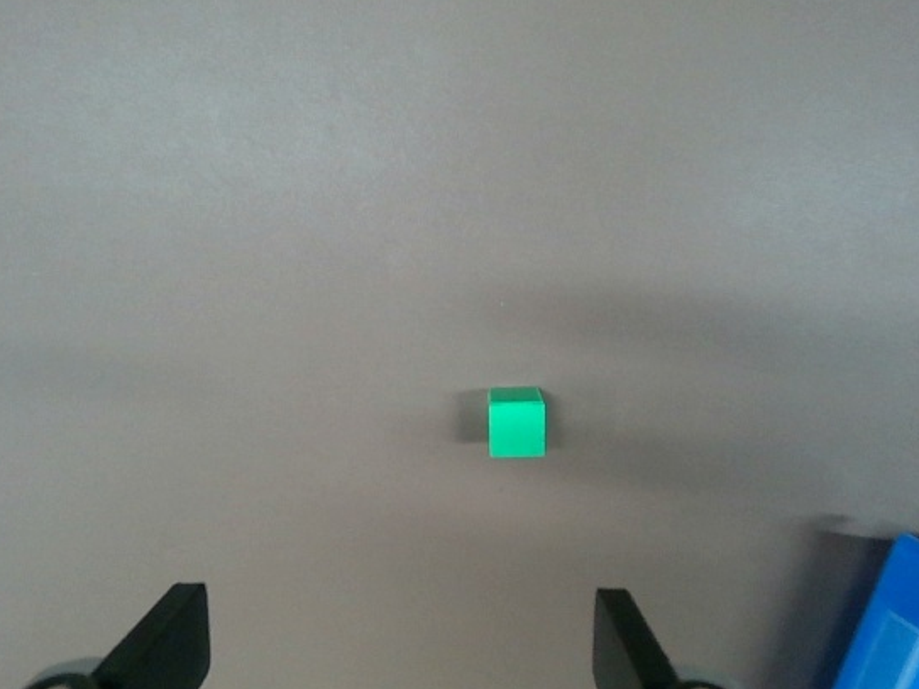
- the blue bin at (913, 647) alignment move from the gripper axis: Right 29.7 centimetres, then down 12.0 centimetres.
- the green cube alignment move from the gripper axis: Right 5.5 centimetres, then up 1.7 centimetres.
- forward gap from the gripper tips along the approach axis to the blue bin: 22.4 centimetres.
